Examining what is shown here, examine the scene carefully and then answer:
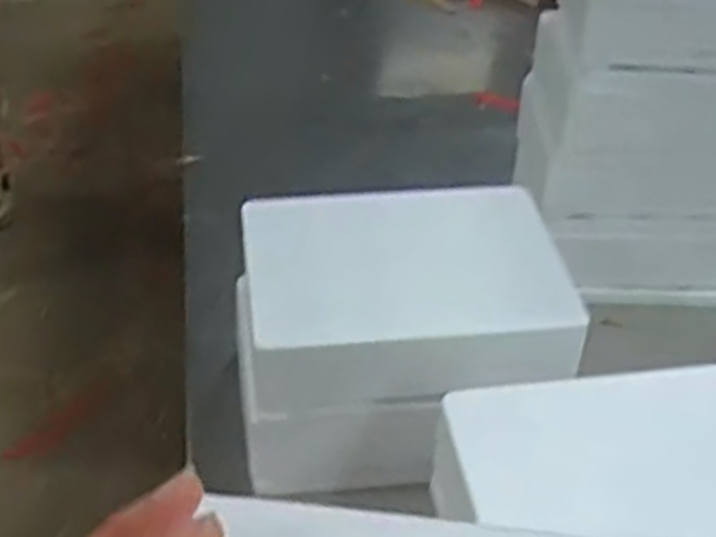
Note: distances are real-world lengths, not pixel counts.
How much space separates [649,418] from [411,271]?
246 mm

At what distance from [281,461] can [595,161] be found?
0.45 meters

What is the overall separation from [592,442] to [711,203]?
1.473 feet

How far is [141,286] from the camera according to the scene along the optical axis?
2.32m

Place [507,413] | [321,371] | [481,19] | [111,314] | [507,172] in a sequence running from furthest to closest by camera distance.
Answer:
[111,314] > [481,19] > [507,172] > [321,371] > [507,413]

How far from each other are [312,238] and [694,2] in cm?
42.1

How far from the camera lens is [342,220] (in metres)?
0.89

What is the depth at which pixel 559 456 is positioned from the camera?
2.194 feet

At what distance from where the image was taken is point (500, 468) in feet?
2.21

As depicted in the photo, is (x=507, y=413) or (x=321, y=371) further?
(x=321, y=371)

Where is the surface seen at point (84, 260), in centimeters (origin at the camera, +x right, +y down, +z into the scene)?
(-66.5, -1.9, 238.3)

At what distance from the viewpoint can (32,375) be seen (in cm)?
218.2

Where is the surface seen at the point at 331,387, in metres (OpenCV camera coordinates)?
(-0.021, 0.094, 0.773)

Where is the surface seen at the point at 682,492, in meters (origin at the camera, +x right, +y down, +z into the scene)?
(0.217, 0.150, 0.649)

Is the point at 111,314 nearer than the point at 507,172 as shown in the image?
No

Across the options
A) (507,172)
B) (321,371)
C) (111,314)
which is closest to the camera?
(321,371)

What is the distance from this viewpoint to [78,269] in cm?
236.2

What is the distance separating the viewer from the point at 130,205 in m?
2.46

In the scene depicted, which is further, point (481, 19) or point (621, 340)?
point (481, 19)

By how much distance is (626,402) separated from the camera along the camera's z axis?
679mm

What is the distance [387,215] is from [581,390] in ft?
0.95

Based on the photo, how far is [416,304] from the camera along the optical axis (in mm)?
796

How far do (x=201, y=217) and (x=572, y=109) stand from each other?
1.571ft
